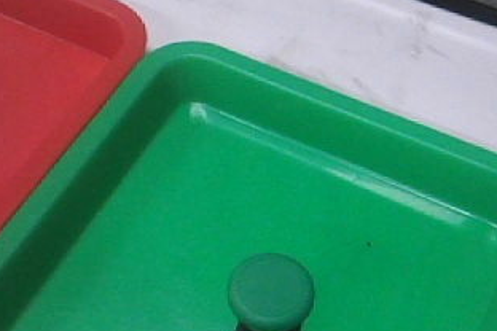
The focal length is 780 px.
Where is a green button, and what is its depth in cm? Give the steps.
Location: (271, 292)
Edge pixels: (228, 294), (314, 294)
Apparent size = 314 - 228 = 86 px
Actual size ≈ 3.7 cm
Depth = focal length * actual size / apparent size = 780 * 3.7 / 86 = 33.6 cm
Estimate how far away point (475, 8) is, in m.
0.536
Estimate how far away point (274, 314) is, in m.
0.328
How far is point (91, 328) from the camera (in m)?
0.402
